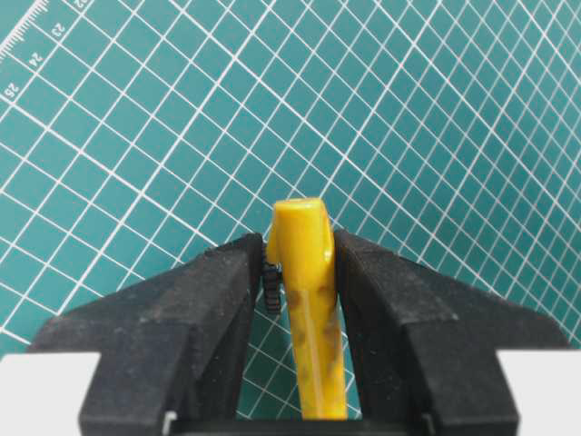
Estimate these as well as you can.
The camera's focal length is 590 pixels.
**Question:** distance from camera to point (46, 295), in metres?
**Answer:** 0.149

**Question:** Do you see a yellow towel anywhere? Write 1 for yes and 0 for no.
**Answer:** 0

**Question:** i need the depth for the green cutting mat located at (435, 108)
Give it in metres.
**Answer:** 0.197

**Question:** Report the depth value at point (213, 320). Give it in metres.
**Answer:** 0.088

